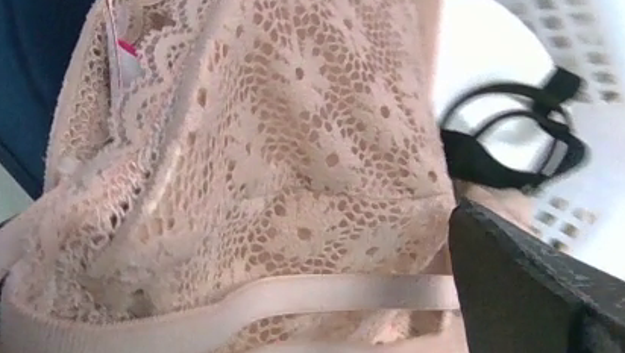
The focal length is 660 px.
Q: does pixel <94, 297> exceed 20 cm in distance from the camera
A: No.
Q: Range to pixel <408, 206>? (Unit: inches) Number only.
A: 5.4
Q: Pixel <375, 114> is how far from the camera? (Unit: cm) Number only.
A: 13.3
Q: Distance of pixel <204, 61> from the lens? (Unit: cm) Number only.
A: 11.5
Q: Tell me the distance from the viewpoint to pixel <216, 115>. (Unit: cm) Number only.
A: 11.8
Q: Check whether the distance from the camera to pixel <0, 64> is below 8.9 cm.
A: No.
